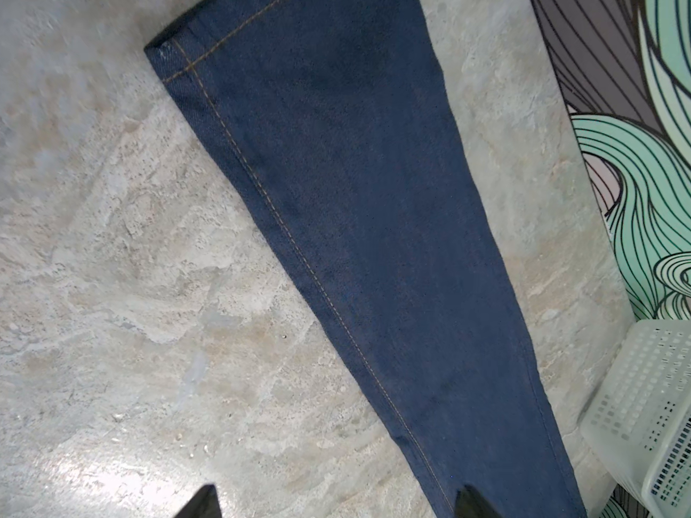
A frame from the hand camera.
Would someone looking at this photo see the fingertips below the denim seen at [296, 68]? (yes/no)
Yes
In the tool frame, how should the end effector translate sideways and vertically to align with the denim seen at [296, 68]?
Left 2.3 cm and up 10.3 cm
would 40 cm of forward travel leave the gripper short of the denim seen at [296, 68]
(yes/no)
No
